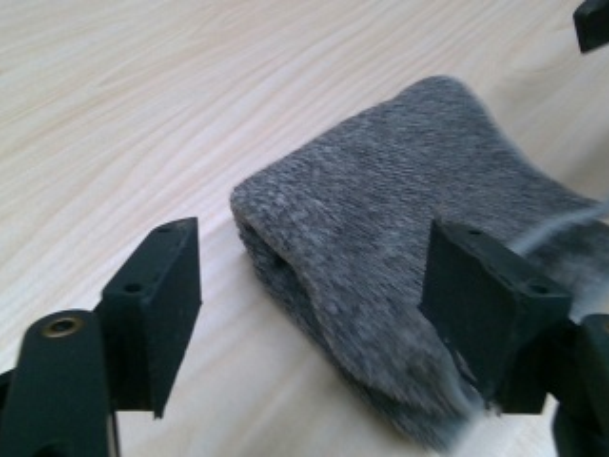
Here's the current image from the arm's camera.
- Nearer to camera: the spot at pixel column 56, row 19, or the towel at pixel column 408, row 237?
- It looks like the towel at pixel column 408, row 237 is nearer.
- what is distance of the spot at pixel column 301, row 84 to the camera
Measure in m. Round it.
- 0.26 meters from the camera.
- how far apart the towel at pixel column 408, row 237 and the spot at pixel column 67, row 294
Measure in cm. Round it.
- About 15 centimeters apart.
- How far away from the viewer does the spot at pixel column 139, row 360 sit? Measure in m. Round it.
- Its depth is about 0.07 meters.
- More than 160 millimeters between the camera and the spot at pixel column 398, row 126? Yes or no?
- yes
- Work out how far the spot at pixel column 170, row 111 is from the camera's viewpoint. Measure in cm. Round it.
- Around 24 centimeters.
